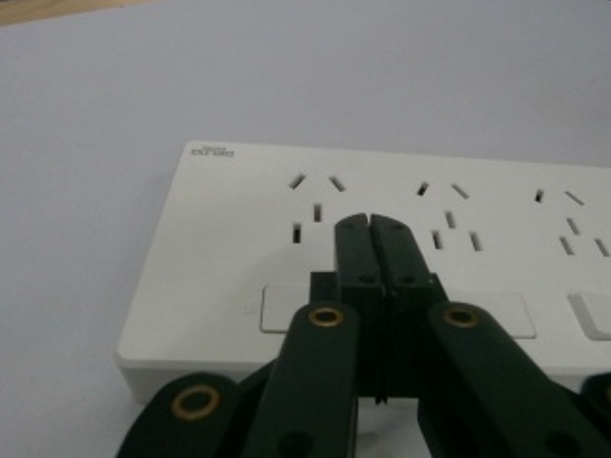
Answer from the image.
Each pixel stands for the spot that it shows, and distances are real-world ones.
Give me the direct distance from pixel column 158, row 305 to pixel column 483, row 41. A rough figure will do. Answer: roughly 0.29 metres
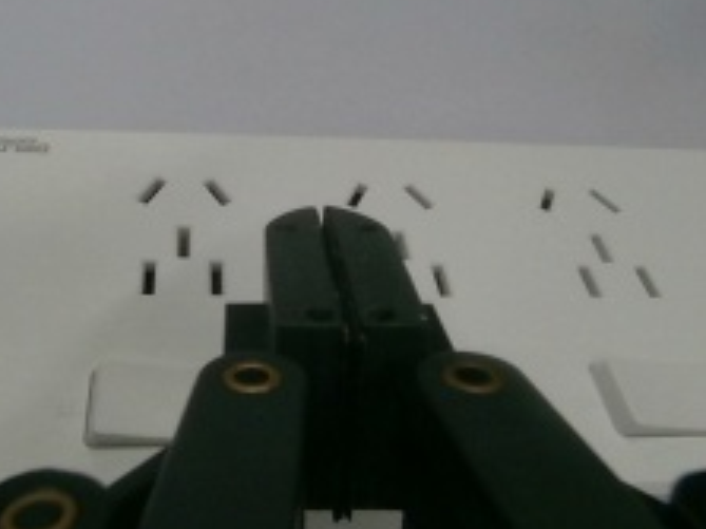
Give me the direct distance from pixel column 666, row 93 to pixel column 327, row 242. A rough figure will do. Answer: roughly 0.19 metres
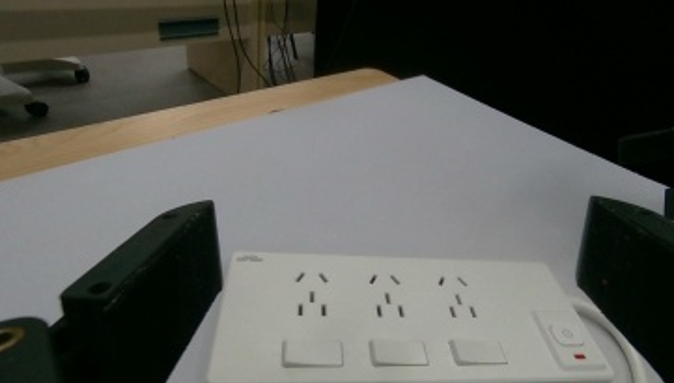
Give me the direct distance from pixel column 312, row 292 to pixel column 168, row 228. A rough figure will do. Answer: roughly 0.16 metres
